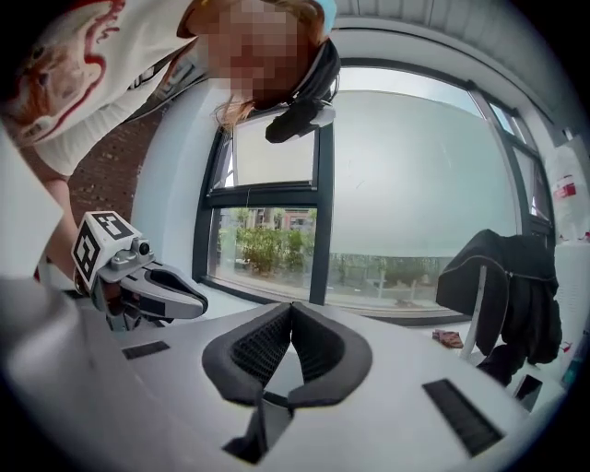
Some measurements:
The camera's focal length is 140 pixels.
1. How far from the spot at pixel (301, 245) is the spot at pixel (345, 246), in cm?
It comes to 25.2 cm.
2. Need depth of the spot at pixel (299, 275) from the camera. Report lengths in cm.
I'd estimate 83.5 cm.
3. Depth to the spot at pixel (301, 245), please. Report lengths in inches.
Its depth is about 32.7 in.
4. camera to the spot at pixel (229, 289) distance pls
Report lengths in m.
Estimated at 0.900 m.
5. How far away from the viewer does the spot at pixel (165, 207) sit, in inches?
Close to 29.5 in.
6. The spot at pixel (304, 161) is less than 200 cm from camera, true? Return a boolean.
true
